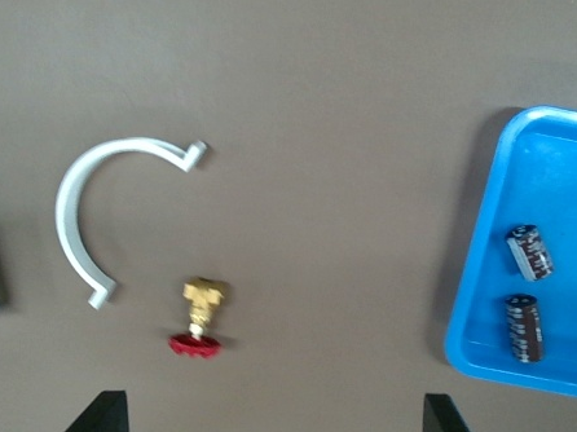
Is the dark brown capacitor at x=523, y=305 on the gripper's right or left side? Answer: right
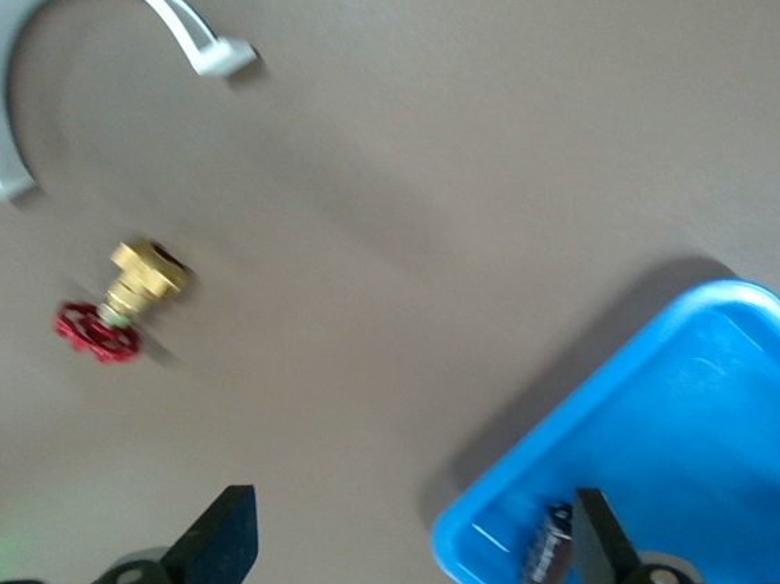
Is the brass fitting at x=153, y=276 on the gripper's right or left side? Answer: left
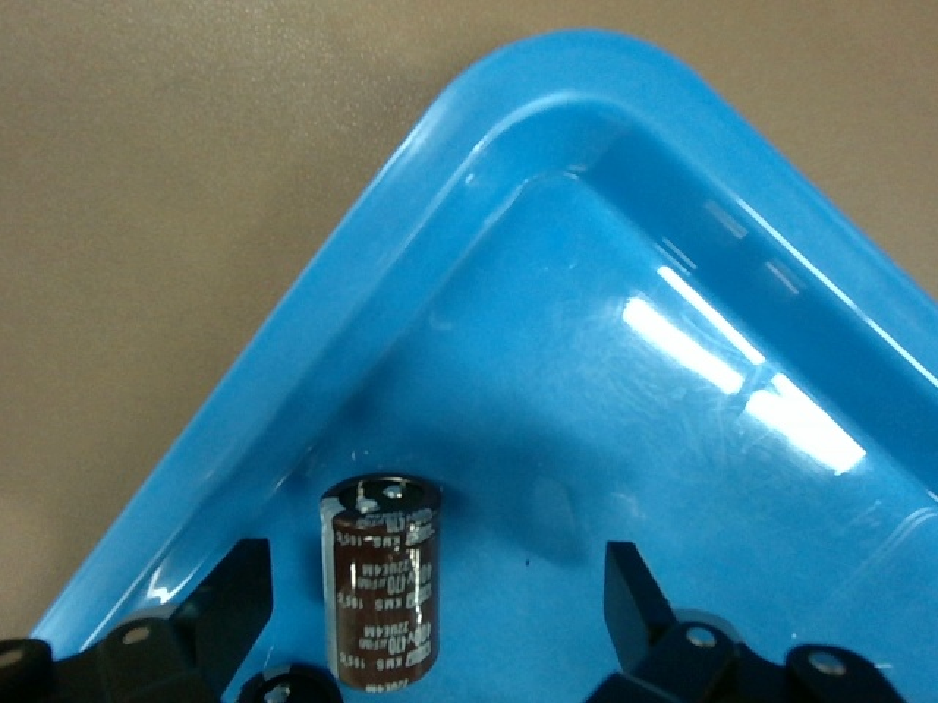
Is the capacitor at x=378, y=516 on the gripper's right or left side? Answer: left
